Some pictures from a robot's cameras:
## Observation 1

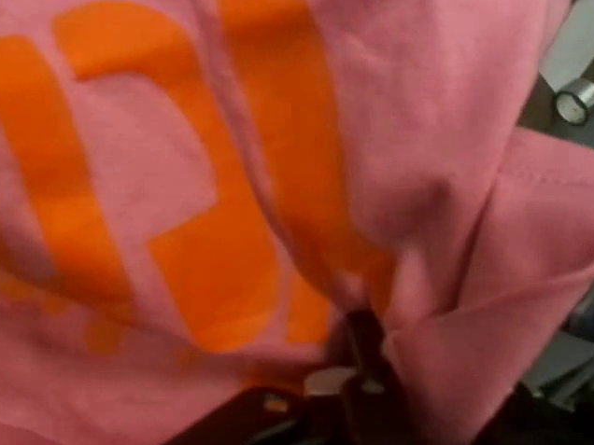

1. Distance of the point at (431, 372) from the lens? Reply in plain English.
It's about 4.9in away.
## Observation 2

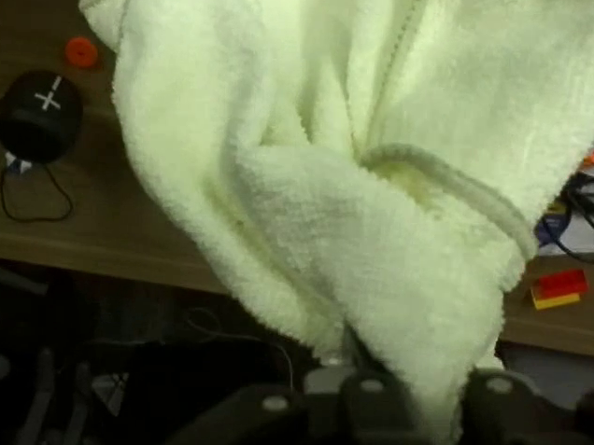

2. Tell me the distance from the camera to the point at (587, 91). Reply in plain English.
Its depth is about 6.3in.
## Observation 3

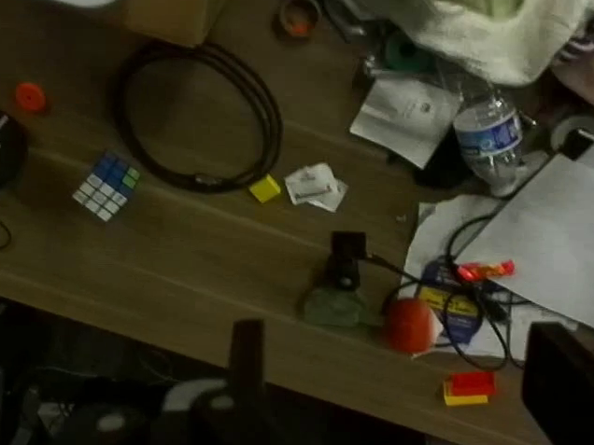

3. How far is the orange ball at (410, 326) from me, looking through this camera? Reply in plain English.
The orange ball at (410, 326) sits about 38.2in away.
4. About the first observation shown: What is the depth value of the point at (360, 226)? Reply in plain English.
Roughly 5.6in.
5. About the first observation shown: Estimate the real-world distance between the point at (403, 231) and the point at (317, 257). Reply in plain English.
They're about 0.8in apart.
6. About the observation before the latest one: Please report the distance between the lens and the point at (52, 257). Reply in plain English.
The point at (52, 257) sits about 43.3in away.
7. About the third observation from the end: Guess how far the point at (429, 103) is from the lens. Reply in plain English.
Depth: 5.2in.
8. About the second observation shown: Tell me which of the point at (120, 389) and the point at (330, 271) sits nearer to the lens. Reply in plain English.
Going with the point at (330, 271).
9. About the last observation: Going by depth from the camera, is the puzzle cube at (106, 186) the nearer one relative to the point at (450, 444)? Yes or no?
Yes.
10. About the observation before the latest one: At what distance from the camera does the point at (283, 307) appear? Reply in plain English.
6.3in.
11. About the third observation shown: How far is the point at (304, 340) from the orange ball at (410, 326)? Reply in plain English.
approx 7.9in
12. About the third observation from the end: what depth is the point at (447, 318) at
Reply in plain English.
Roughly 4.9in.
